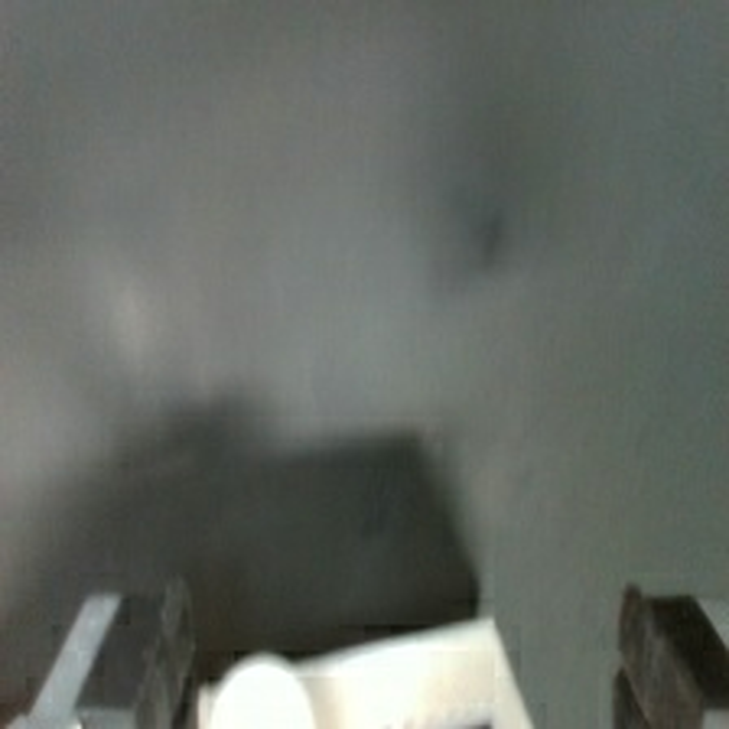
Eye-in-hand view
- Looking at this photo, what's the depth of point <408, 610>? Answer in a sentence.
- The camera is 0.121 metres from point <408, 610>.
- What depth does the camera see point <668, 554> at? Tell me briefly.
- Roughly 0.141 metres from the viewpoint.
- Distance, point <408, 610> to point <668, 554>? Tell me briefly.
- Around 0.075 metres, point to point.
